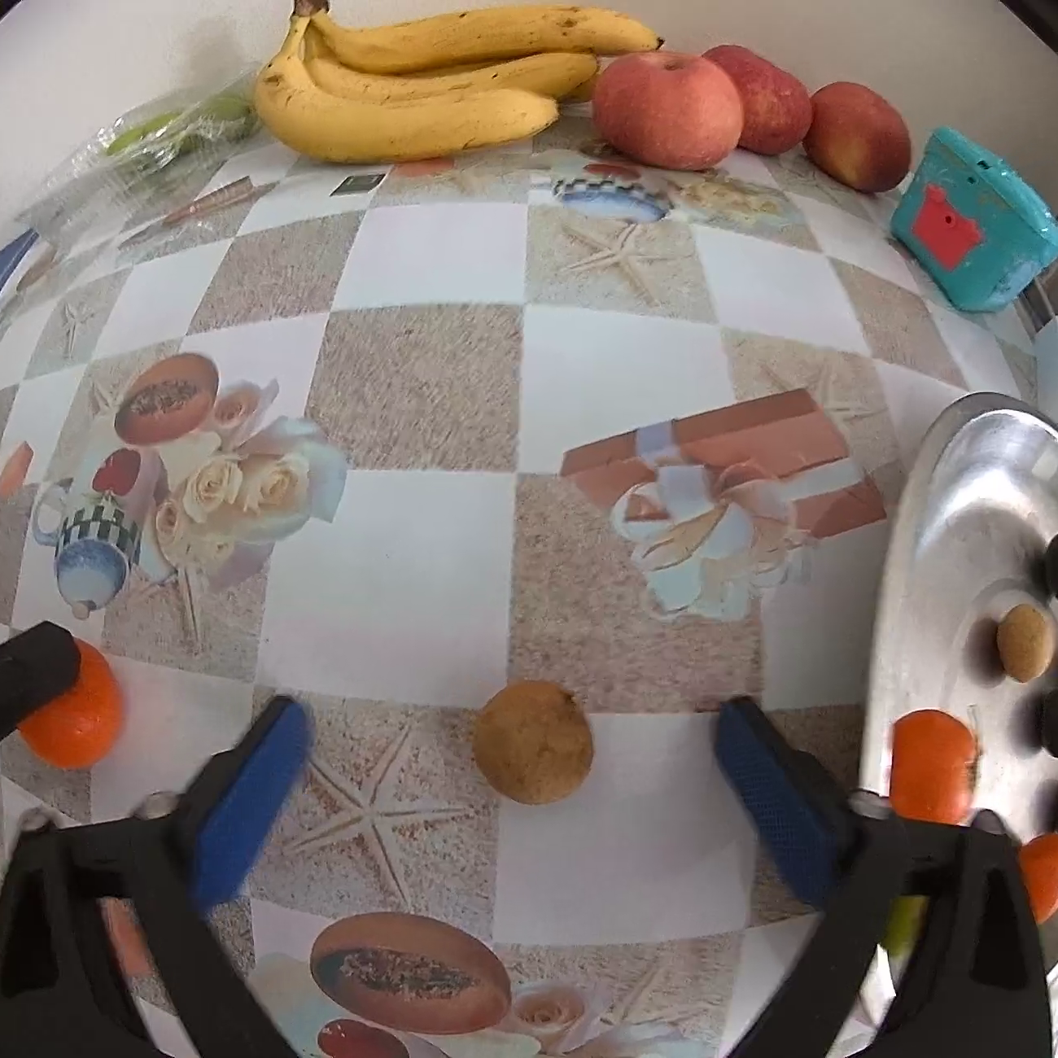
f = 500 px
> Please work out how wide the small brown fruit at <531, 732> is. Give it in metres. Reply in plain English.
Probably around 0.024 m.
> what is distance of the small brown fruit at <531, 732> to the camera
Give it in metres. Reply in plain English.
Around 0.092 m.
